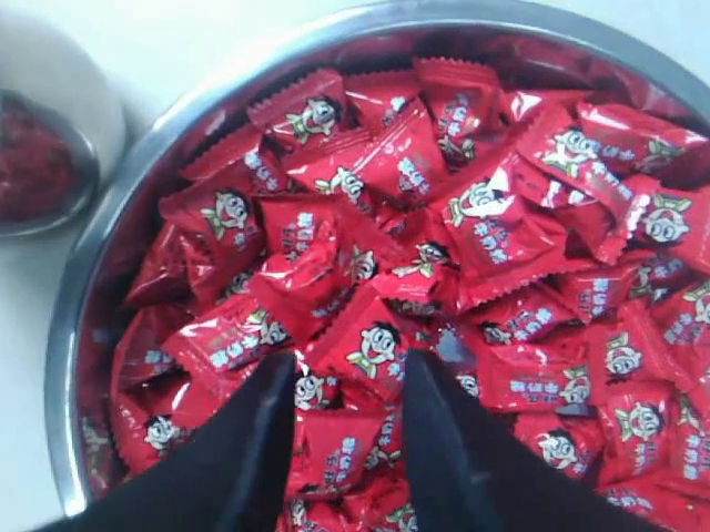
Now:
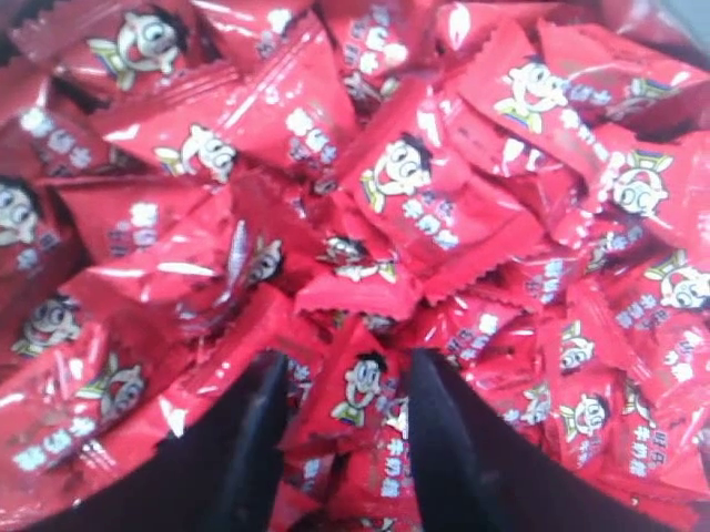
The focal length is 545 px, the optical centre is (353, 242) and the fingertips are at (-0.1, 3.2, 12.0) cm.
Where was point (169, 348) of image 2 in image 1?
[303, 320]
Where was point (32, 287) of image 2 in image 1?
[238, 258]
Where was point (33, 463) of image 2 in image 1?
[221, 362]
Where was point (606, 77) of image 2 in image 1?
[629, 140]
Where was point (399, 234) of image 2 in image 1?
[467, 246]
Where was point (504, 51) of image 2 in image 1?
[550, 123]
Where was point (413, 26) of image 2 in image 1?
[484, 106]
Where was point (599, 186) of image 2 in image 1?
[627, 218]
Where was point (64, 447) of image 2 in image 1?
[238, 354]
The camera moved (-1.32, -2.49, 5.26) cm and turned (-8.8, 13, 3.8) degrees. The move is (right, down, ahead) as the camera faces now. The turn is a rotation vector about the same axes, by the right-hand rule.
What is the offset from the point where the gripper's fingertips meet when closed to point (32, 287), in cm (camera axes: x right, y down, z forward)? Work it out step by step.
Same point in image 1: (238, 258)
Lens distortion: small
Corrected for the turn = (238, 258) rotated by (8.8, -13, -3.8) degrees = (97, 184)
Shift in y = 184 - 287 = -103 px
Pixels from centre = 184 - 242 = -58 px
Depth = (focal length * move down - pixels from centre * move ahead) / shift = (545 * (-2.49) - (-58) * 5.26) / (-103) = (-1357.05 - (-305.08)) / (-103) = -1051.97 / (-103) = 10.2 cm
Right of the camera = (x - centre x) * depth / focal length = (32 - 353) * 10.2 / 545 = -6.0 cm
Down from the camera = (y - centre y) * depth / focal length = (287 - 242) * 10.2 / 545 = 0.8 cm
Offset = (right, down, depth) - fingertips = (-6.0, 0.8, 10.2) - (-0.1, 3.2, 12.0) = (-5.9, -2.4, -1.8) cm
Would closing now pinch that exact spot? no
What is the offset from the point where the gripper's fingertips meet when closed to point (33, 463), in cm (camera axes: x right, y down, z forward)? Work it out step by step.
Same point in image 1: (221, 362)
Lens distortion: small
Corrected for the turn = (221, 362) rotated by (8.8, -13, -3.8) degrees = (91, 296)
Shift in y = 296 - 463 = -167 px
Pixels from centre = 296 - 242 = 54 px
Depth = (focal length * move down - pixels from centre * move ahead) / shift = (545 * (-2.49) - 54 * 5.26) / (-167) = (-1357.05 - 284.04) / (-167) = -1641.09 / (-167) = 9.8 cm
Right of the camera = (x - centre x) * depth / focal length = (33 - 353) * 9.8 / 545 = -5.8 cm
Down from the camera = (y - centre y) * depth / focal length = (463 - 242) * 9.8 / 545 = 4.0 cm
Offset = (right, down, depth) - fingertips = (-5.8, 4.0, 9.8) - (-0.1, 3.2, 12.0) = (-5.7, 0.8, -2.2) cm
Would closing now pinch that exact spot? no
